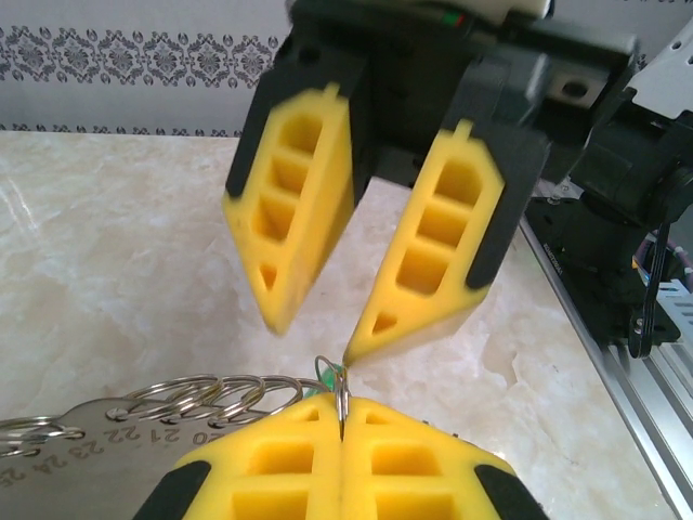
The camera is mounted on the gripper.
[request] What's the z-distance of the point at (x=61, y=141) from the camera?
[reply] 54.6 cm.
[request] which of the point at (x=453, y=116) and the point at (x=140, y=69) does the camera see from farther away
[reply] The point at (x=140, y=69).
[request] Is the point at (x=272, y=196) further away from the camera than the point at (x=410, y=436)? (Y/N)
[reply] Y.
